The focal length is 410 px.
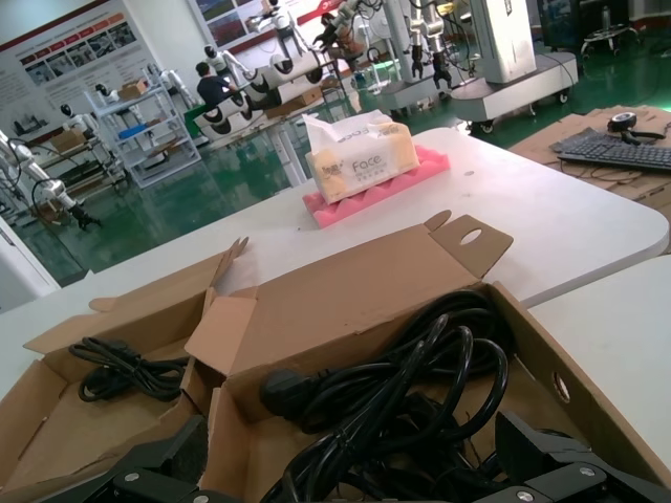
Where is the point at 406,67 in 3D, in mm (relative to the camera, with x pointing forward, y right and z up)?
(3099, 521, 1413)

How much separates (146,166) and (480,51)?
15.323 ft

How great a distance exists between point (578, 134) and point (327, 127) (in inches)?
47.77

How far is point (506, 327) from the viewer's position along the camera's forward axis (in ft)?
1.02

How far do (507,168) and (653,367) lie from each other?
1.227 ft

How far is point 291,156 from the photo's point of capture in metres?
2.13

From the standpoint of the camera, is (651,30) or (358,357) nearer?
(358,357)

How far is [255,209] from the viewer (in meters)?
0.85

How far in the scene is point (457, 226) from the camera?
45.8 centimetres

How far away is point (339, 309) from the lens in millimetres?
398

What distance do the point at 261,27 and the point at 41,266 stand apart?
4783 mm

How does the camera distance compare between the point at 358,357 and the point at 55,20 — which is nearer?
the point at 358,357

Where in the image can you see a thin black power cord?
(126,368)

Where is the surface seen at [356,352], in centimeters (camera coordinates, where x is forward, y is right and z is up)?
(35.1, 1.7, -8.4)

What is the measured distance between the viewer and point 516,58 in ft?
7.37

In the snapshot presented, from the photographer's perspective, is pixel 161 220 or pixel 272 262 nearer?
pixel 272 262

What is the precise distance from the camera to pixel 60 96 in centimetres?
547.4

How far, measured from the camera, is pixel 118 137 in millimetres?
5321
